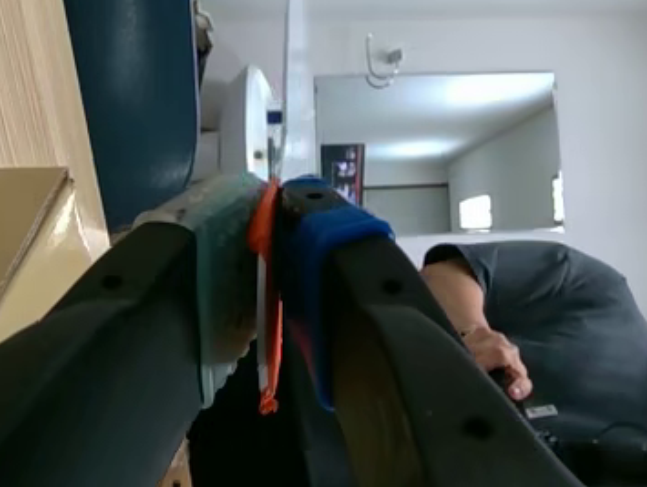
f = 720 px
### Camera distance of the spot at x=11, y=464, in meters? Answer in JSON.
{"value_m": 0.064}

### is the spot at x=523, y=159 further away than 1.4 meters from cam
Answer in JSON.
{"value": true}

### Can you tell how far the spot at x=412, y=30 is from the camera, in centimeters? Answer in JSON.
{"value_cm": 270.3}

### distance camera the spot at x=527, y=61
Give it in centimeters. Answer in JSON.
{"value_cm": 269.7}

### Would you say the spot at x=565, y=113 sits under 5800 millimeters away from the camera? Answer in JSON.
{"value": true}

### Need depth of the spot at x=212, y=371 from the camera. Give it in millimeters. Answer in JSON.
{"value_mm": 112}

